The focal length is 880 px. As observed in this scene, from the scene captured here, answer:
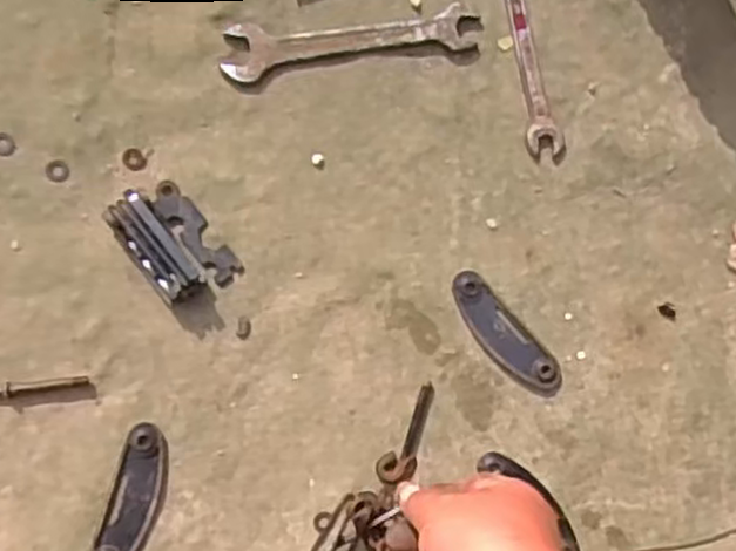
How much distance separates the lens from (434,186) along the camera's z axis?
0.519 m

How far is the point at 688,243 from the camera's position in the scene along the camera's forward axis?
1.796ft

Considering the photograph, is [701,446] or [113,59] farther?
[701,446]

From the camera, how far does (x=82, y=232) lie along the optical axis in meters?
0.489

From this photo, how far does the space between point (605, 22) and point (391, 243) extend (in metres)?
0.189

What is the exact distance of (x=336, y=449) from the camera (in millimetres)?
511

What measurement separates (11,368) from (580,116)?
0.357m

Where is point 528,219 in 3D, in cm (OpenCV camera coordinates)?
(9.6, -3.3, 52.9)

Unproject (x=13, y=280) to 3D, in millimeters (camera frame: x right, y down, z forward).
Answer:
(-195, 3, 485)

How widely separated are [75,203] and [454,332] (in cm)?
22.8

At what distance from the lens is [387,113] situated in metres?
0.516

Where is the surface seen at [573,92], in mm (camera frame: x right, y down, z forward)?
(123, -110, 529)

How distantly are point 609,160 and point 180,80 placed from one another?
0.844 feet

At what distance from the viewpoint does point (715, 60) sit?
0.550 metres

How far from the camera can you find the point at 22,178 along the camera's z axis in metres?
0.482

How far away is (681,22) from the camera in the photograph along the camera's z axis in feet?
1.783

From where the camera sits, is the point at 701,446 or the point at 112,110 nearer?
the point at 112,110

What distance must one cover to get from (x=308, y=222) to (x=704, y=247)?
0.248 meters

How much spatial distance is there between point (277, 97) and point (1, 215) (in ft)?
0.543

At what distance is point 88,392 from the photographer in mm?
488
